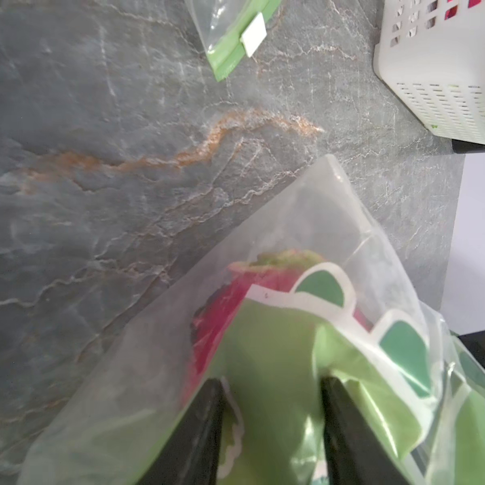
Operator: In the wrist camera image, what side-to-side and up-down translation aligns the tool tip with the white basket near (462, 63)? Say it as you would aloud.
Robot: Right by one hundred thirty-five millimetres; up by one hundred five millimetres
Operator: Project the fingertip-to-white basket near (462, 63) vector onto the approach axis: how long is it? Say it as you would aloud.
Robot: One hundred fifty-six millimetres
